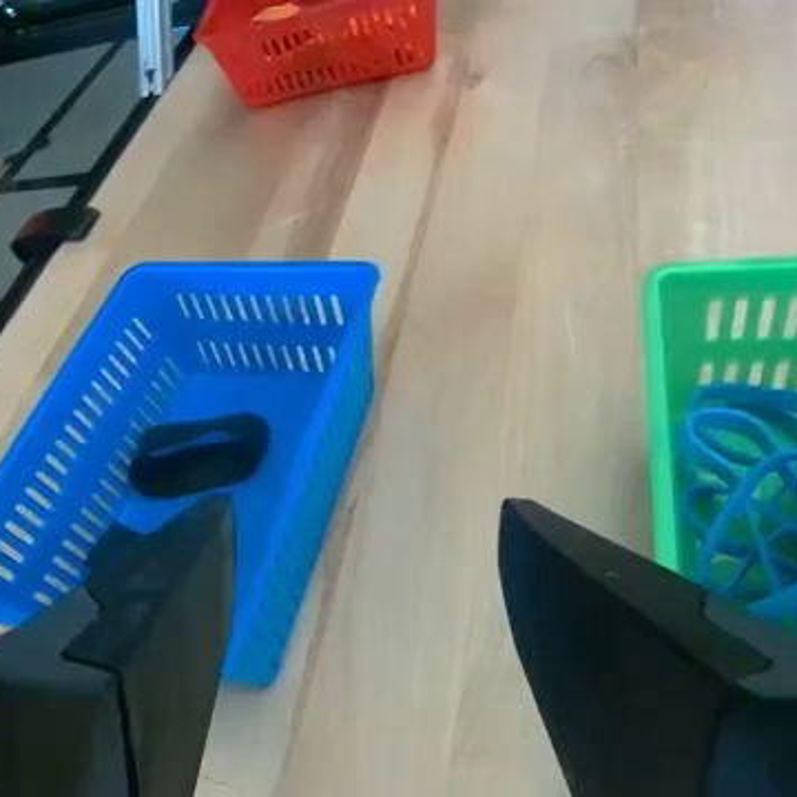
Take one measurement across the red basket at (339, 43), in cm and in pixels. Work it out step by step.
Actual size ≈ 13.5 cm
Edges: (213, 53), (435, 53)
Size in pixels = 435 - 213 = 222 px
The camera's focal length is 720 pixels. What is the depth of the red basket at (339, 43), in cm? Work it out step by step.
Depth = focal length × actual size / size in pixels = 720 × 13.5 / 222 = 43.8 cm
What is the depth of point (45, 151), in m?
2.469
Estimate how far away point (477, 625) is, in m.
0.221
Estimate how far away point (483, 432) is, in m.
0.265
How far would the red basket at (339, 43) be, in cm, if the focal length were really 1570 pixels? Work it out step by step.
Depth = focal length × actual size / size in pixels = 1570 × 13.5 / 222 = 95.5 cm
